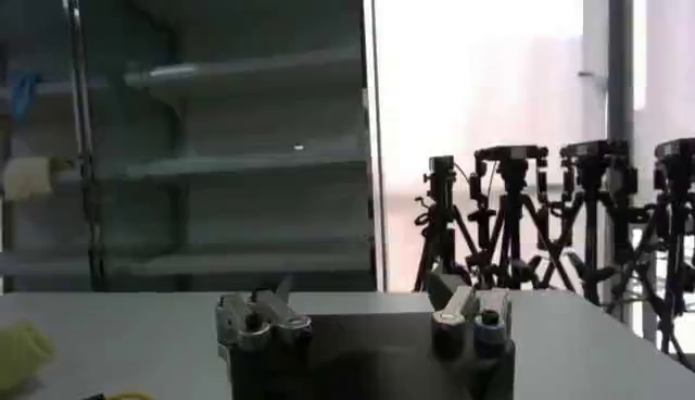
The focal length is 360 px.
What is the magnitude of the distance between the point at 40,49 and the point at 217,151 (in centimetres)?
101.8

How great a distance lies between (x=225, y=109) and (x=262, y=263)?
2.558 feet

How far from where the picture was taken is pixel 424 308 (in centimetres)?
57.6

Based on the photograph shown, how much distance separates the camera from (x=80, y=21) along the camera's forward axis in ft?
3.850

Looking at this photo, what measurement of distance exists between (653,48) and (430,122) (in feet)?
3.282

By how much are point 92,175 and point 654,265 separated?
194.8 cm

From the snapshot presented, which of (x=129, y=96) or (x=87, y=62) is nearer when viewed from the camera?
(x=87, y=62)

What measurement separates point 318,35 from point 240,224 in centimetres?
90.2

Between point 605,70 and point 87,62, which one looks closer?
point 87,62

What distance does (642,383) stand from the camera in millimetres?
348

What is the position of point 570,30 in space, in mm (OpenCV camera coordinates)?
(981, -787, 1596)

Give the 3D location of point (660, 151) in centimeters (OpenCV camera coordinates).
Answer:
(107.9, -19.3, 124.4)

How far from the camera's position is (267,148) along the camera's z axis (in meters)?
1.606

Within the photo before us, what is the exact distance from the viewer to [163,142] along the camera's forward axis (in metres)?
1.553

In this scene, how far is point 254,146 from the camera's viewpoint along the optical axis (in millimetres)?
1614

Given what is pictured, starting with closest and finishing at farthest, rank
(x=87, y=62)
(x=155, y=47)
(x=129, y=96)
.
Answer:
(x=87, y=62) < (x=129, y=96) < (x=155, y=47)

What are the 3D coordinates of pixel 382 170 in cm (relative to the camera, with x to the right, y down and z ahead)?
(14.1, -16.7, 164.5)

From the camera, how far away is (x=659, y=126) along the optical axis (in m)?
1.578

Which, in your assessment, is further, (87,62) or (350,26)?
(350,26)

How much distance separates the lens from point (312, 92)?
5.133 feet

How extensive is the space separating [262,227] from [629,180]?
137.3 cm

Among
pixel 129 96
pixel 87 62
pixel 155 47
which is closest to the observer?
pixel 87 62

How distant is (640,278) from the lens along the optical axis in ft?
4.108
